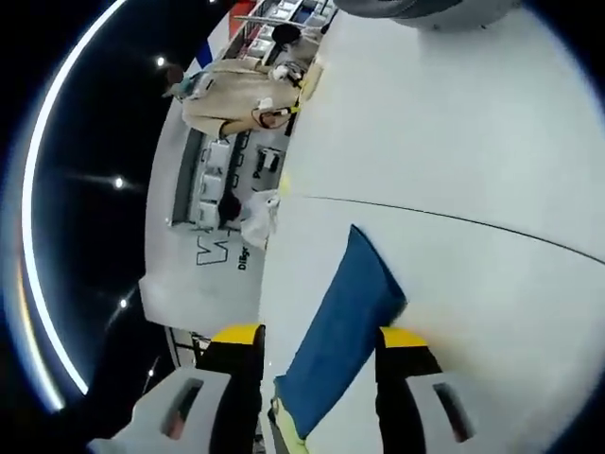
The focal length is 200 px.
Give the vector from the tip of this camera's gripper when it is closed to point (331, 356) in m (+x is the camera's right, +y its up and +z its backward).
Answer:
(0.006, -0.066, -0.051)

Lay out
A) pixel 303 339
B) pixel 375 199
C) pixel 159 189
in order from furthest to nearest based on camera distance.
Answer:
pixel 159 189, pixel 303 339, pixel 375 199

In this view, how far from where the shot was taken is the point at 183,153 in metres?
1.742

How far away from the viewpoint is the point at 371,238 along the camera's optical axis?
0.508 feet

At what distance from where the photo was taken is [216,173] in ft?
6.363

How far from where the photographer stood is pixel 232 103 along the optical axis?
848 millimetres

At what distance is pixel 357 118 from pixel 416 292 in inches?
7.90

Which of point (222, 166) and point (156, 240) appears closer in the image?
point (222, 166)

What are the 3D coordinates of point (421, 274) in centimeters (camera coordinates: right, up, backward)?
(6.0, -2.1, -10.0)

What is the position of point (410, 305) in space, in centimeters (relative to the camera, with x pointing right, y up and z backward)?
(5.6, -3.9, -10.2)

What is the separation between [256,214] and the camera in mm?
1650

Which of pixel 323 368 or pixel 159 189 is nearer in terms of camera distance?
pixel 323 368

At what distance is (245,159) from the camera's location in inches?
95.55

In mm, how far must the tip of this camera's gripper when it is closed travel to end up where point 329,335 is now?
82

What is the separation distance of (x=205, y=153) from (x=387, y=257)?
2.868 meters

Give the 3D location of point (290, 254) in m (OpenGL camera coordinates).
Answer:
(-0.054, -0.040, -0.446)

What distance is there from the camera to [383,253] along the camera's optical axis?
137mm

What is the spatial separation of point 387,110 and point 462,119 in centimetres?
9.1

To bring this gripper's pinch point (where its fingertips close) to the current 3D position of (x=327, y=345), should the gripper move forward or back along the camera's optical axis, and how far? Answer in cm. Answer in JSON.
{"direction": "forward", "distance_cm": 6.6}

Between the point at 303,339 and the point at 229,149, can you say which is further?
the point at 229,149

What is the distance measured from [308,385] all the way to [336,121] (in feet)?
1.282

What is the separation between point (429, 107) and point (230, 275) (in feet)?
9.684

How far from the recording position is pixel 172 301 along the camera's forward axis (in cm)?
236.0

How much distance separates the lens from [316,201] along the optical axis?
0.318 metres

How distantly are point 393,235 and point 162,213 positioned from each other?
10.023 feet

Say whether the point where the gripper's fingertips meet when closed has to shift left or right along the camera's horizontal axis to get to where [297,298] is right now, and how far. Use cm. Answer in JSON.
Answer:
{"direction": "left", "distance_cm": 4.1}

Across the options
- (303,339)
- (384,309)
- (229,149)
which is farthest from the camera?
(229,149)
